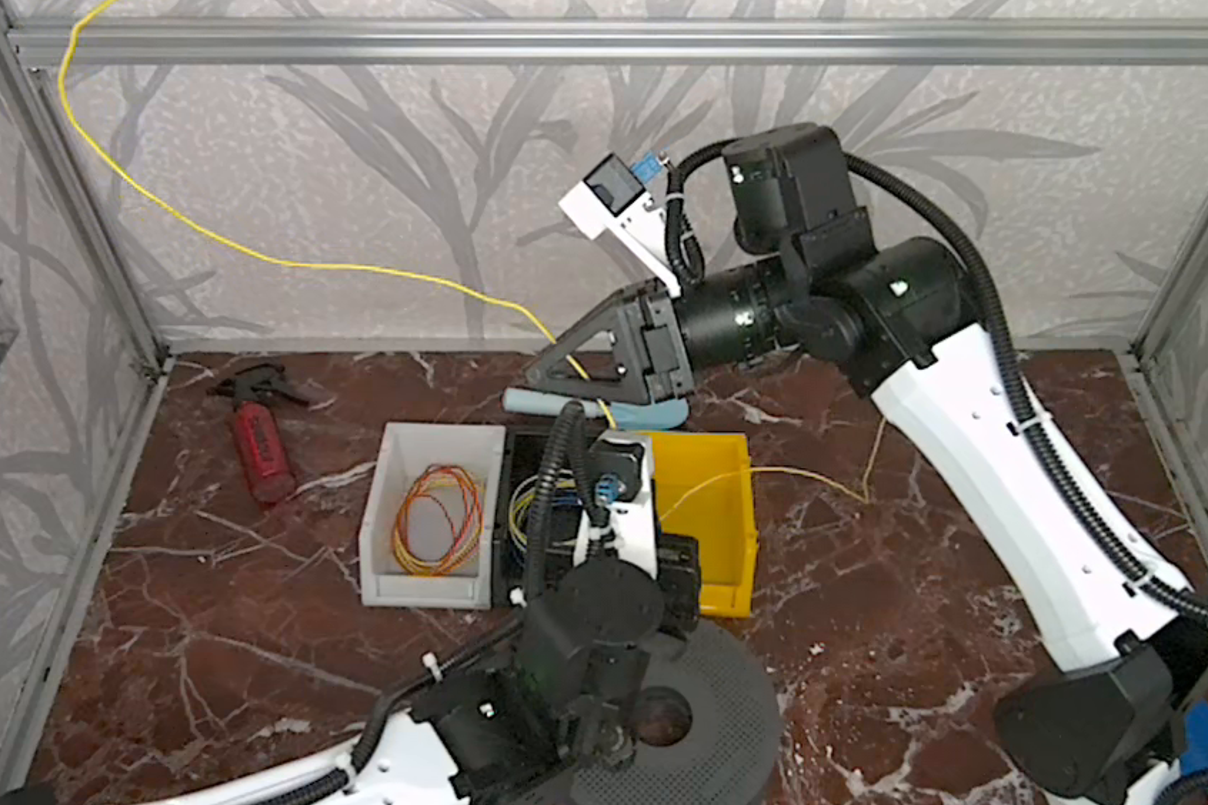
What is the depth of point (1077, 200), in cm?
113.8
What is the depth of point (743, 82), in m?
1.028
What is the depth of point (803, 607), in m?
1.018
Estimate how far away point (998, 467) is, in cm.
53.9
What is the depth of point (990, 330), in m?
0.561
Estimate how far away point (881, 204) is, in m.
1.141
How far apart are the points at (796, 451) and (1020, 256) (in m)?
0.349
